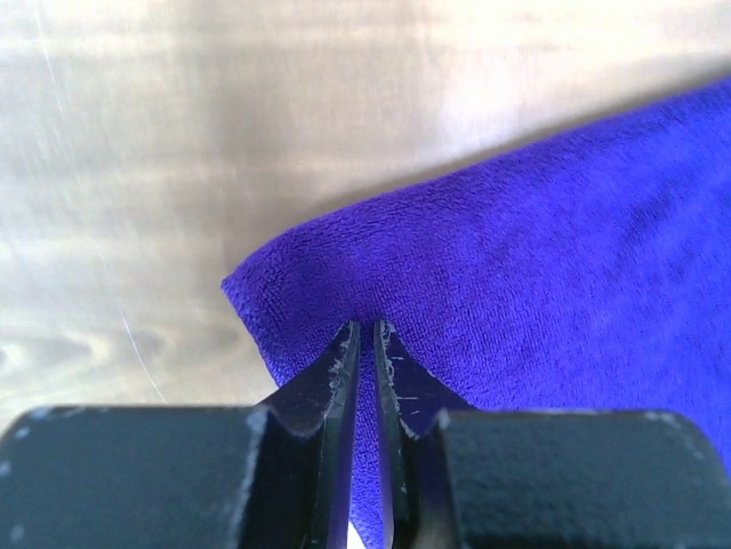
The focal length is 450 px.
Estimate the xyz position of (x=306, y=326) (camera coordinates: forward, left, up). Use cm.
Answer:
(14.8, 2.0, -1.8)

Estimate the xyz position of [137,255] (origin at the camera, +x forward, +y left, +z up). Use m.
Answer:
(0.140, 0.073, 0.005)

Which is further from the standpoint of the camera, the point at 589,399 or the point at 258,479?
the point at 589,399

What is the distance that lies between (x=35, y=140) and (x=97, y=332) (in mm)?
61

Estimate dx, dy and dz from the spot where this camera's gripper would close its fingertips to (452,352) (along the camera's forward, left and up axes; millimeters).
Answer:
(10, -32, -11)

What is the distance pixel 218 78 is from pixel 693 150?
15.1cm

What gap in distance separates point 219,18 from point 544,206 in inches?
4.45

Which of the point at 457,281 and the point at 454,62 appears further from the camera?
the point at 457,281

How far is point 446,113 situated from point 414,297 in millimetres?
60

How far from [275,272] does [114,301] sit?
0.05 m

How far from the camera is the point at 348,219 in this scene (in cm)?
14.1

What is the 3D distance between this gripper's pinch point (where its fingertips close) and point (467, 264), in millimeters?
41

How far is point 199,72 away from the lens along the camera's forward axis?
0.13 m

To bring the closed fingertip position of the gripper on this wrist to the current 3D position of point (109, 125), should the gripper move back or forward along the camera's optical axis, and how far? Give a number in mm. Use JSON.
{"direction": "back", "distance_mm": 21}

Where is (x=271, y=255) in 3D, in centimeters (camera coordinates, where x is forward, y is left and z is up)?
(14.0, 3.0, 0.5)

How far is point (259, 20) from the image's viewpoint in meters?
0.12

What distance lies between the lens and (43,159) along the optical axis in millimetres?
129

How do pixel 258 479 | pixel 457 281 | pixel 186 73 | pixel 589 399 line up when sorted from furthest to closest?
pixel 589 399 → pixel 457 281 → pixel 186 73 → pixel 258 479

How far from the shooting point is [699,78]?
0.457ft

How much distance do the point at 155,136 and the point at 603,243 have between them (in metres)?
0.15

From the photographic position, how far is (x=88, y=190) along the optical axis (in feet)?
0.44

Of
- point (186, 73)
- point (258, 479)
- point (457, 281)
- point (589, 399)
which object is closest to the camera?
point (258, 479)

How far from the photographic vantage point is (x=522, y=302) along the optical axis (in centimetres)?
15.8

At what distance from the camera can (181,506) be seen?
30mm

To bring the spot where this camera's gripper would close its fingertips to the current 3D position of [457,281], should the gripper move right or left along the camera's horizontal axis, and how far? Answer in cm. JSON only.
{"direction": "right", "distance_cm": 3.2}

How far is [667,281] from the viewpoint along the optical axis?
163mm

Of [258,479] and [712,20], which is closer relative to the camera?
[258,479]
